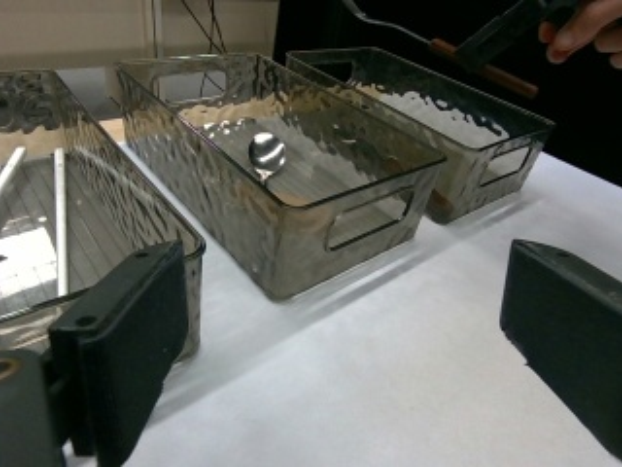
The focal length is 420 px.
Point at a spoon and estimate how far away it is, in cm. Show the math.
Location: (265, 150)
Edge pixels: (251, 141), (279, 169)
Size in the image = √((279 − 251)² + (169 − 141)²) = 40 px
True size ≈ 3.6 cm
Distance = focal length × true size ÷ size in the image = 420 × 3.6 ÷ 40 = 37.8 cm
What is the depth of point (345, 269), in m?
0.31
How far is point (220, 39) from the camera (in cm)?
167.7
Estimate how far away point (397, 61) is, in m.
0.54
